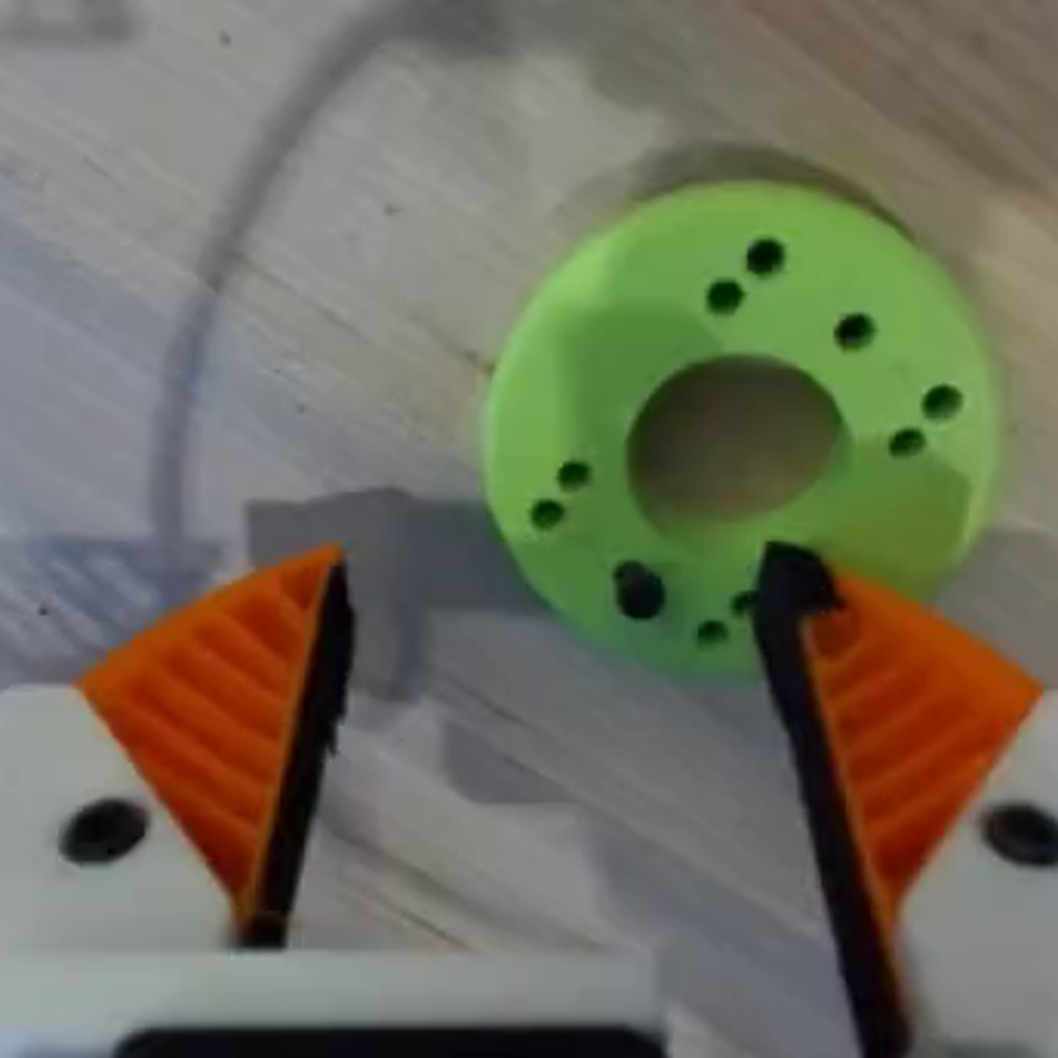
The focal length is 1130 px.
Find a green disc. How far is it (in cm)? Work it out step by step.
Pixel: (755, 275)
Endpoints: (500, 524), (970, 316)
Size in the image = sqrt((970 - 500)**2 + (524 - 316)**2) = 514 px
Physical size ~ 8.6 cm
Distance from the camera = focal length * physical size / size in the image = 1130 * 8.6 / 514 = 18.9 cm
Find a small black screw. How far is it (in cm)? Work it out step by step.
Pixel: (106, 828)
Endpoints: (63, 830), (146, 830)
Size in the image = 146 - 63 = 83 px
Physical size ~ 1.0 cm
Distance from the camera = focal length * physical size / size in the image = 1130 * 1.0 / 83 = 13.6 cm
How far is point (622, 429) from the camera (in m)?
0.192
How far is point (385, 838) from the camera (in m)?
0.258
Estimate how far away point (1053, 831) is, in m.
0.143
